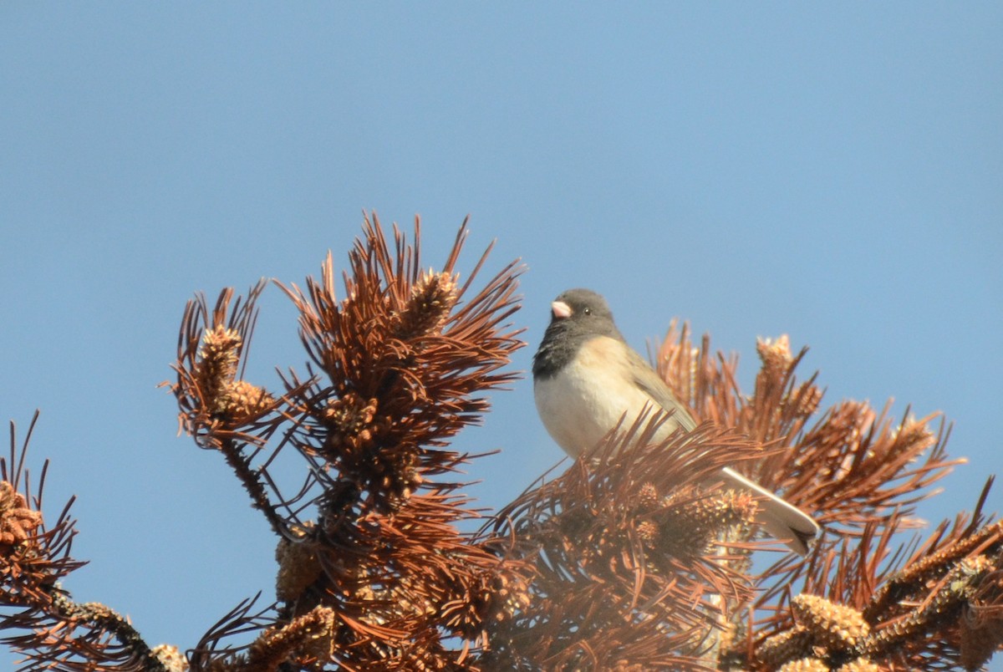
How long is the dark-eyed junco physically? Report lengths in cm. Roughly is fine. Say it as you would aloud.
fourteen centimetres
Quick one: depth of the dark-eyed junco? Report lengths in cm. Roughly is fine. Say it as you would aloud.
sixty-one centimetres
